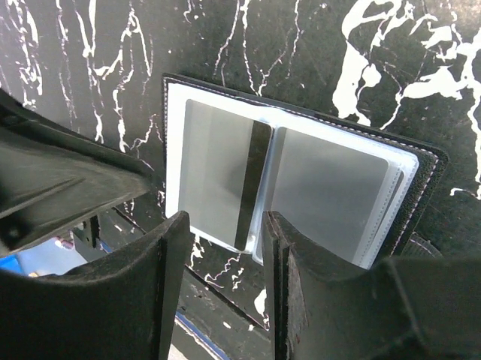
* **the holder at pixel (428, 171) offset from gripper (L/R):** 8.2 centimetres to the right
